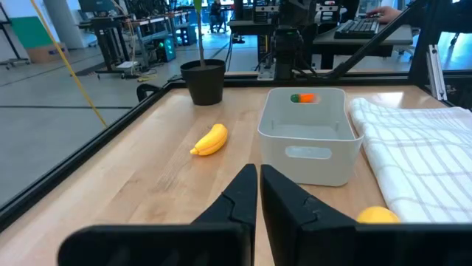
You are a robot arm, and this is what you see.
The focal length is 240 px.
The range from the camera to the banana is 17in.
